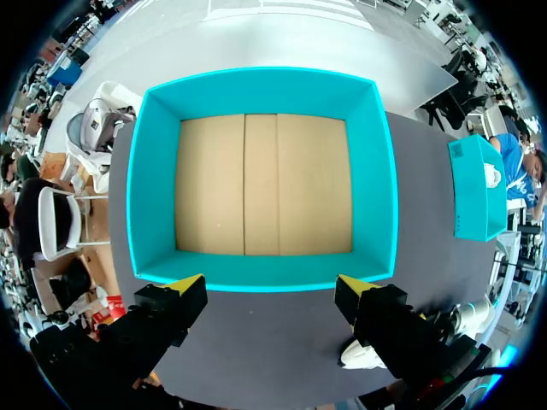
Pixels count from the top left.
In this image, the depth of the spot at (318, 265) is roughly 27.3 cm.
Between the spot at (369, 166) and the spot at (250, 319), the object deeper in the scene is the spot at (250, 319).
In this photo, of the spot at (305, 270) and the spot at (133, 276), the more distant one is the spot at (133, 276).
